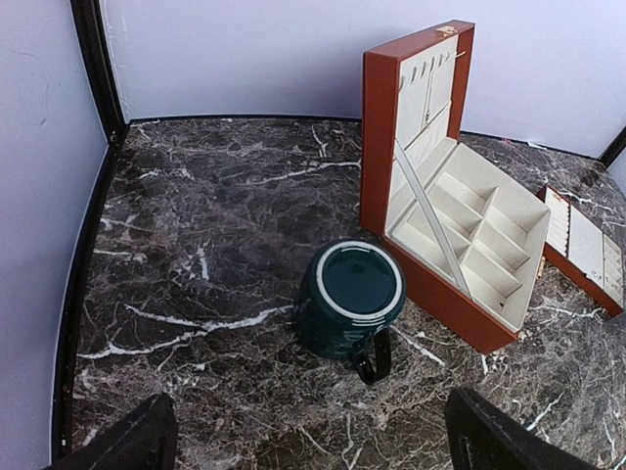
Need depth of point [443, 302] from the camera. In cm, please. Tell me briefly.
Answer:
From where the picture was taken, point [443, 302] is about 31.5cm away.
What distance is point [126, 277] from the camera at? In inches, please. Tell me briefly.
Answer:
The z-distance from the camera to point [126, 277] is 12.5in.
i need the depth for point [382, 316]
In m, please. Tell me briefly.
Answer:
From the lens, point [382, 316] is about 0.241m away.
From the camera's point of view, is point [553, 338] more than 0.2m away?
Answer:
Yes.
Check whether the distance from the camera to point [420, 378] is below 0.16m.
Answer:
No.
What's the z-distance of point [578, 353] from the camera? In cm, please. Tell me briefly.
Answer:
From the lens, point [578, 353] is about 32.9cm away.
